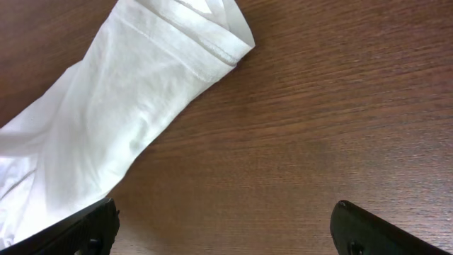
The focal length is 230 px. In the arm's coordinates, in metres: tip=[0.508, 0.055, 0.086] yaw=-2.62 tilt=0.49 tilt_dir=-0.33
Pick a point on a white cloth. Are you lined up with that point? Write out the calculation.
White cloth: pixel (170, 44)
Where the gripper would land: (263, 163)
Offset right in the image ≈ -0.078 m
Offset up in the image ≈ 0.095 m
Image right, in the arm's axes = (cos(yaw), sin(yaw)) = (cos(-2.62), sin(-2.62)) = (-0.867, -0.498)
Image up, in the arm's axes = (-sin(yaw), cos(yaw)) = (0.498, -0.867)
Move = offset right × image right + offset up × image up = -0.078 × (-0.867, -0.498) + 0.095 × (0.498, -0.867) = (0.115, -0.044) m
Goal = tip + move = (0.508, 0.055) + (0.115, -0.044) = (0.623, 0.011) m
Length of the move = √(0.115² + (-0.044)²) = 0.123 m
Lined up (within 0.02 m)? 0.123 ≥ 0.02, so no
